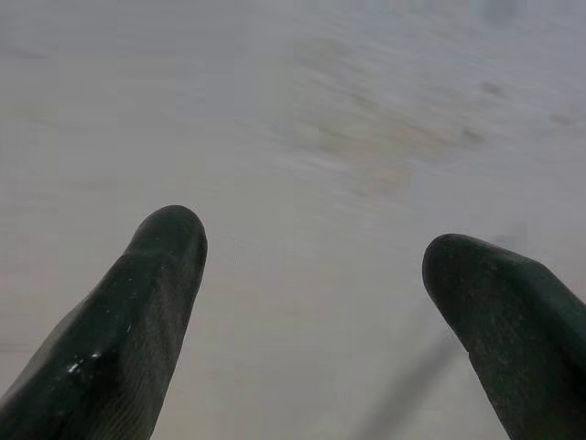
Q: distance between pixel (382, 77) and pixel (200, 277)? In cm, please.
12.2 cm
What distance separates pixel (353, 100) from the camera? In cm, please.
17.1 cm
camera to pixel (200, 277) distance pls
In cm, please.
9.8 cm
